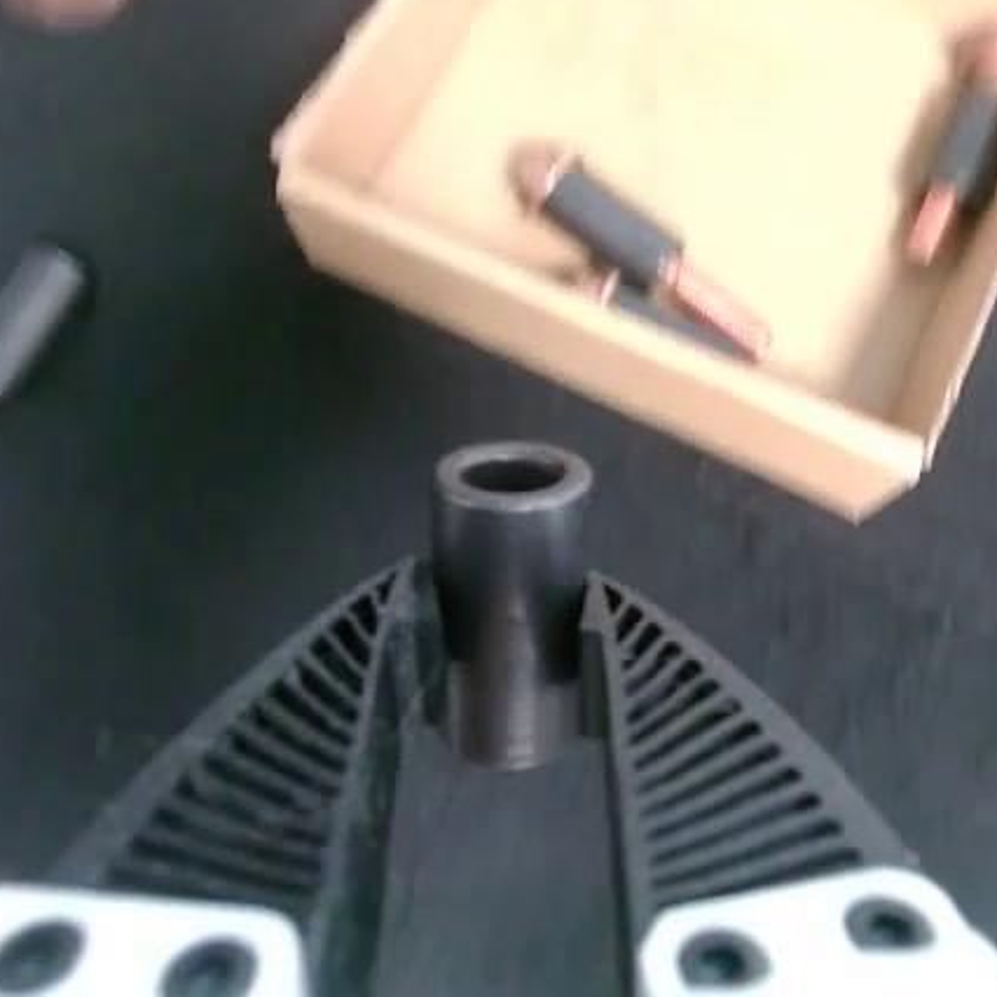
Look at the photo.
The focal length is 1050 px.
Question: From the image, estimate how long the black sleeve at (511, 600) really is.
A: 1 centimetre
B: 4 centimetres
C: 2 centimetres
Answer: B

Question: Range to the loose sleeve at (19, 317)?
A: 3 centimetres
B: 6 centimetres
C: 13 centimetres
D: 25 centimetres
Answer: D

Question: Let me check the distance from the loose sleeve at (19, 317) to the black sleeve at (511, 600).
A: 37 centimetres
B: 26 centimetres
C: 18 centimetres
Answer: C

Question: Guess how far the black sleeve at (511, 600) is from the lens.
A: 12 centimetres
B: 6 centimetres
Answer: A

